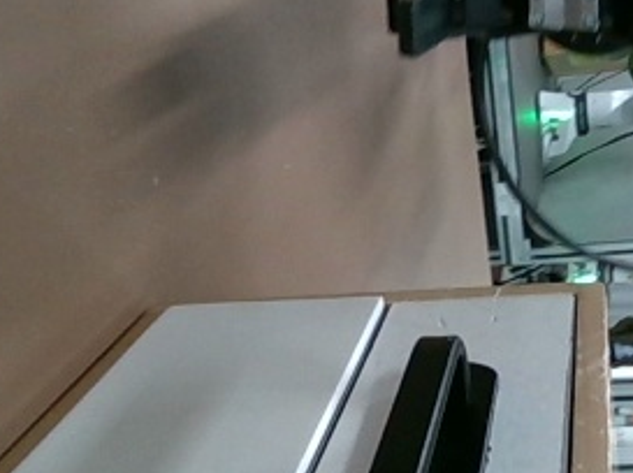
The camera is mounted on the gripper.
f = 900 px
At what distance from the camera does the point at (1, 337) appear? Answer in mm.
339 mm
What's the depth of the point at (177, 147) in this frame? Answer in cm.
46.8 cm
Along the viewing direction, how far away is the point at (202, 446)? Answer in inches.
12.0 in
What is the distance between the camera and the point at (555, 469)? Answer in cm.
25.9 cm
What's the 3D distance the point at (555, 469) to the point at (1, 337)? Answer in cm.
19.7 cm
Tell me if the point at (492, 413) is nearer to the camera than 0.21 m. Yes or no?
No
